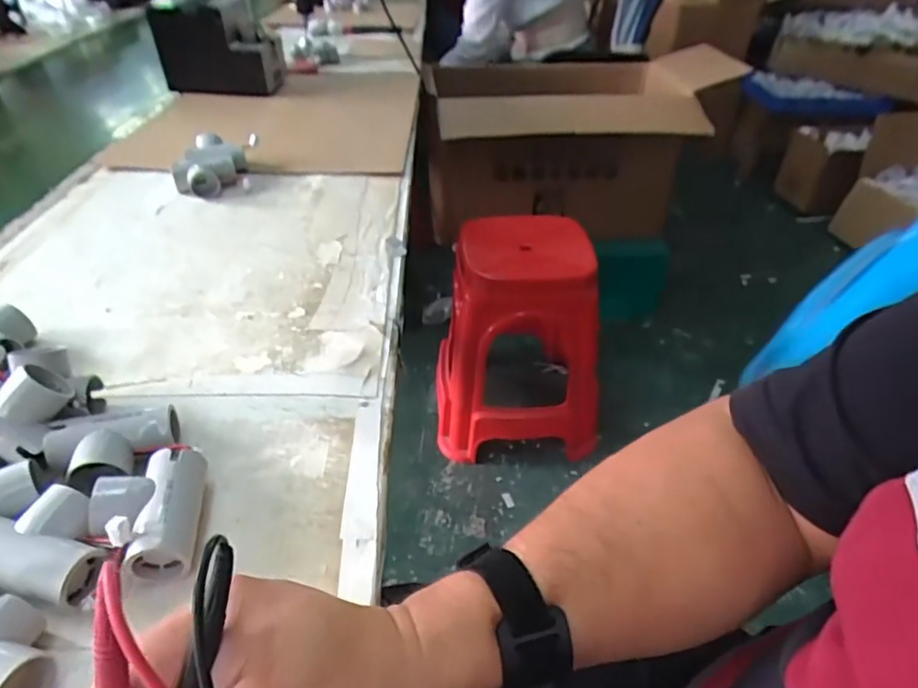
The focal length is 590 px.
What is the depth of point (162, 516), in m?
0.33
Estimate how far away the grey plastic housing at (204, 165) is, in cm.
75.4
